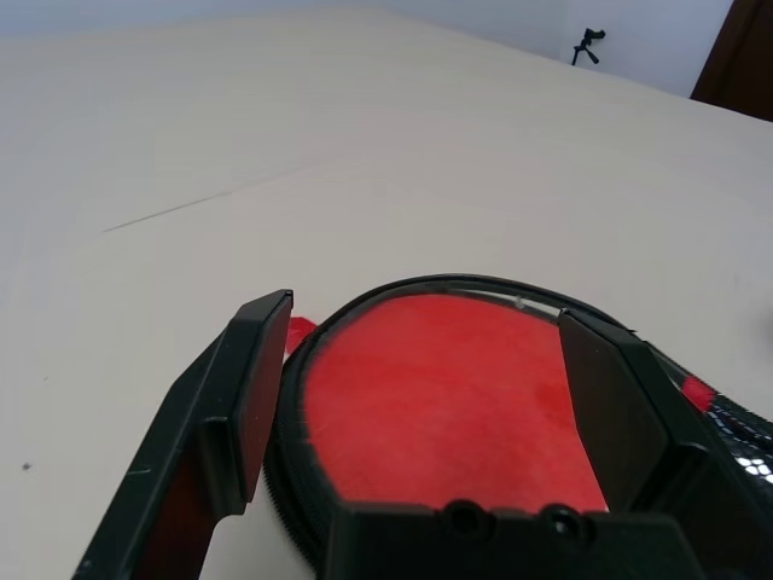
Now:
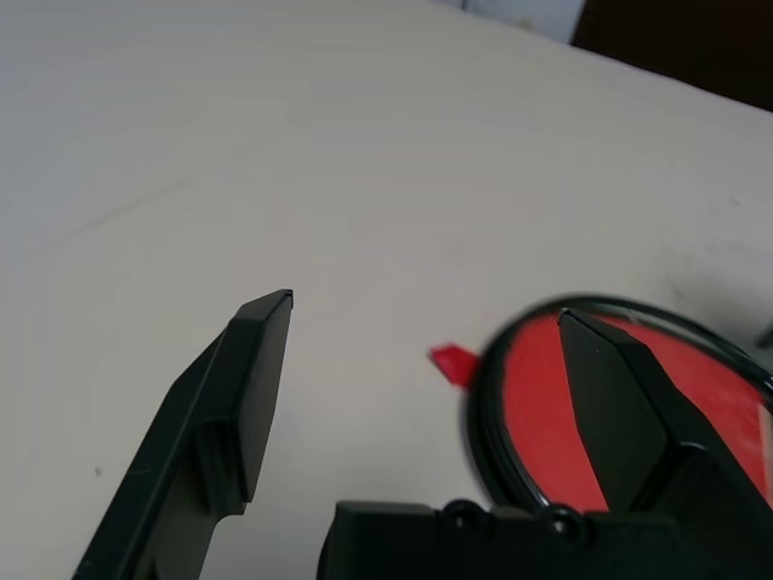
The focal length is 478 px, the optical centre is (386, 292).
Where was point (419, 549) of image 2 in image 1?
on the gripper
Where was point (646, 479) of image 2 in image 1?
on the gripper
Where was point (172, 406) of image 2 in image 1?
on the gripper
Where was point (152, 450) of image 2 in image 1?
on the gripper
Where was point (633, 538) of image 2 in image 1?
on the gripper
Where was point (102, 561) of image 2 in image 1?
on the gripper
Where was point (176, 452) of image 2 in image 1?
on the gripper
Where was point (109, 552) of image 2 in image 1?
on the gripper
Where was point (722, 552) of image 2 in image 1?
on the gripper
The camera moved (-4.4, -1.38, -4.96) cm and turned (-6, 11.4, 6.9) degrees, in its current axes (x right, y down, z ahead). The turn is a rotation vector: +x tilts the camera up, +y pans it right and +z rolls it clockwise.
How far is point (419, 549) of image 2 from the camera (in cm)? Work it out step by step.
Same point in image 1: it moves with the camera, so can't triangulate
Depth ≈ 5.6 cm
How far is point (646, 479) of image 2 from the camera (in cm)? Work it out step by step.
Same point in image 1: it moves with the camera, so can't triangulate
Depth ≈ 8.3 cm
